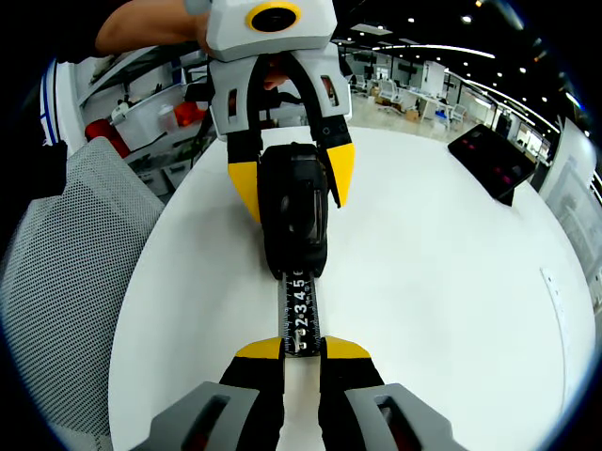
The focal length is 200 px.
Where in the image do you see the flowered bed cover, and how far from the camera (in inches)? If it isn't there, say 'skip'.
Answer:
skip
Any tape measure case in view? (yes/no)
Answer:
yes
Tell me the distance from the viewpoint to the spot at (364, 244).
Answer:
7.1 inches
depth check: the spot at (388, 81) vs the spot at (229, 312), which is farther
Answer:
the spot at (388, 81)
